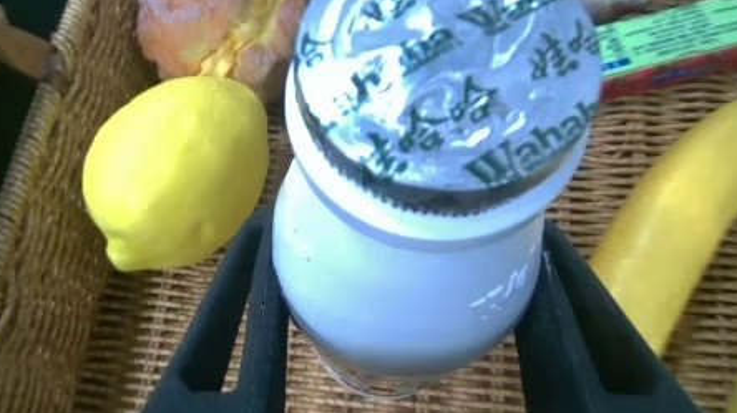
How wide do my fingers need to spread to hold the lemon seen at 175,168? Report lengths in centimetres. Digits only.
7.0
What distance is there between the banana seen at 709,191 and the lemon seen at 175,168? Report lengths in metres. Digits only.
0.193
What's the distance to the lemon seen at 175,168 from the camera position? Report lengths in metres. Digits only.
0.193
